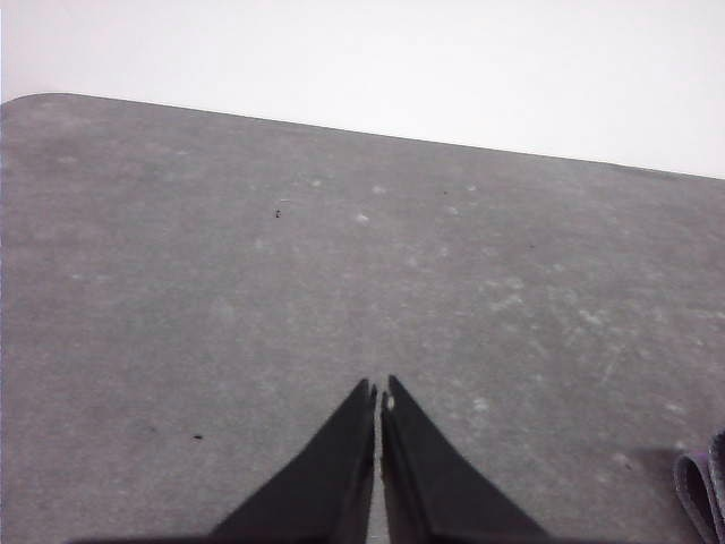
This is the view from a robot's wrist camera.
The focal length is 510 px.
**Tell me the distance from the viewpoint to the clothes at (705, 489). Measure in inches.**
9.8 in.

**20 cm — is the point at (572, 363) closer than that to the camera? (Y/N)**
N.

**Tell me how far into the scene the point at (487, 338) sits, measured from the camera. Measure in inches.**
13.8 in.

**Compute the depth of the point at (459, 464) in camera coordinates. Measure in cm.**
8.6 cm.

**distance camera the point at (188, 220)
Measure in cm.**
42.8 cm.

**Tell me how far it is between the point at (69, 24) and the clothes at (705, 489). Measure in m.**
0.757 m.

